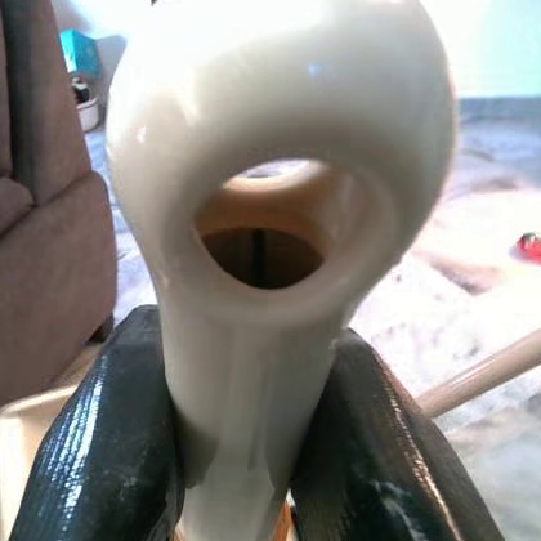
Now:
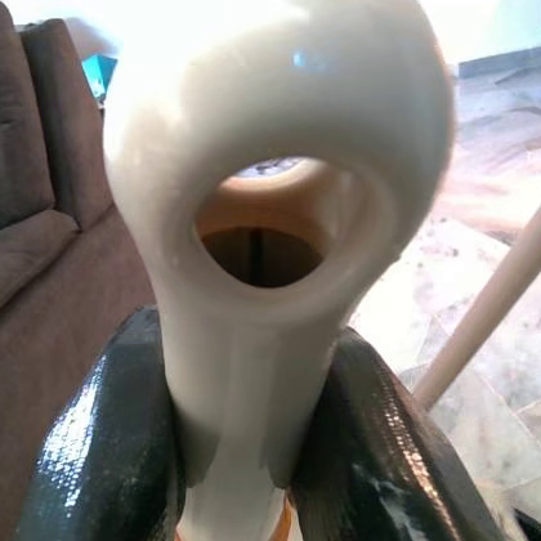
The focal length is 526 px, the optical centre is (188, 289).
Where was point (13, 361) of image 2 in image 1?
out of view
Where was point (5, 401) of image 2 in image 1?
out of view
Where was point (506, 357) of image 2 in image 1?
[437, 385]
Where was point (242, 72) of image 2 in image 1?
moved
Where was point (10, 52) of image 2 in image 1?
out of view
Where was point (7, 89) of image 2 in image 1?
out of view
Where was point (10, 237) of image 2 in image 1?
out of view
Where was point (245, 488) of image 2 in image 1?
on the gripper
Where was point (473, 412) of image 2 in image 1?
hidden
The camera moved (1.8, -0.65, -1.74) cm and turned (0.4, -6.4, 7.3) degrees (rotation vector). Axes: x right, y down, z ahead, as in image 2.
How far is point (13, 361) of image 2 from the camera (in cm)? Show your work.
Same point in image 1: out of view, so can't triangulate
Depth: about 88.8 cm
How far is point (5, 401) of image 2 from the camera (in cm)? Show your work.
Same point in image 1: out of view, so can't triangulate
Depth: about 88.4 cm
